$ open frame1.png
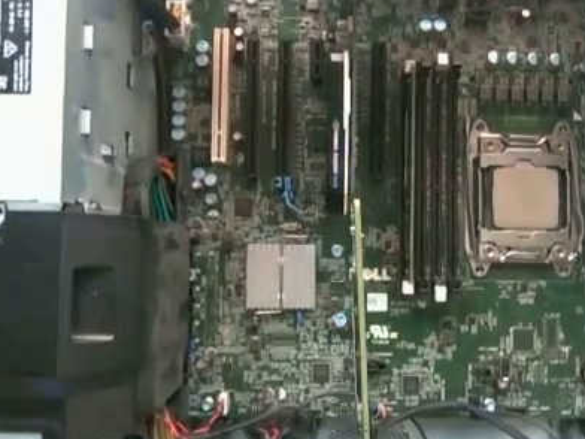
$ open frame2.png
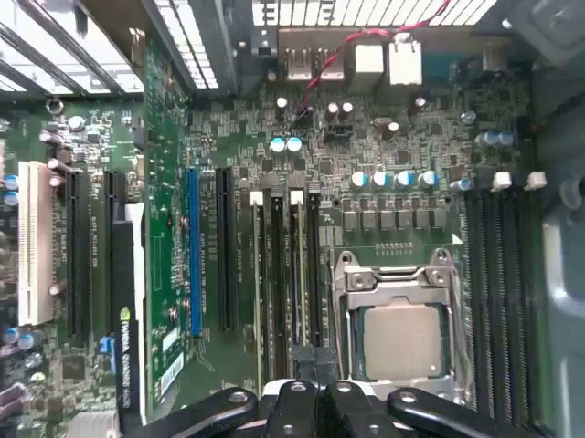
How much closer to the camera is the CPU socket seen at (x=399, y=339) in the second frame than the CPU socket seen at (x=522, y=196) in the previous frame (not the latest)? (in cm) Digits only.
17.4
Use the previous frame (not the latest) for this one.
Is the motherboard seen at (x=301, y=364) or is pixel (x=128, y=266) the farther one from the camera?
motherboard seen at (x=301, y=364)
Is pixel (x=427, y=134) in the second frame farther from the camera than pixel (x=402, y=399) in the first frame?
No.
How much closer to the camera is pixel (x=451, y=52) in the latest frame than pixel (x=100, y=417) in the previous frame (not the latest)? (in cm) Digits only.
5.7
